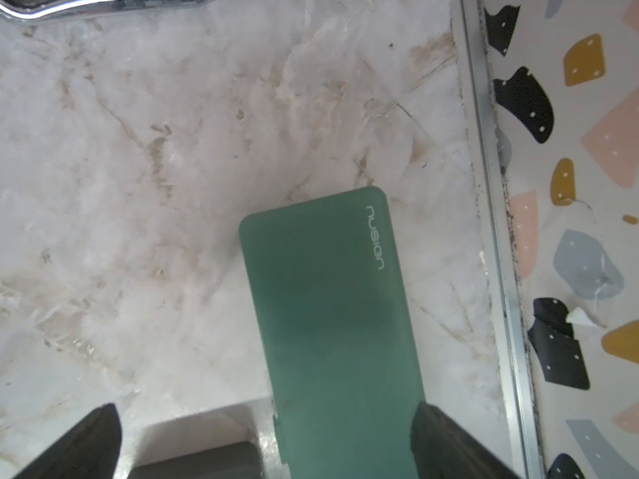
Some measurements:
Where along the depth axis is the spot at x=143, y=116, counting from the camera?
14 centimeters.
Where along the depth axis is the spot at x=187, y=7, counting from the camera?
15 centimeters.
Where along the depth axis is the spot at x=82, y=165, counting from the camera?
13 centimeters.
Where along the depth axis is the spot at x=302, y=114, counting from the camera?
16 centimeters.
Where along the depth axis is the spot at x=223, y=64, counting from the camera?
15 centimeters.
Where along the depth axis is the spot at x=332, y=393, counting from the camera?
14 centimeters.
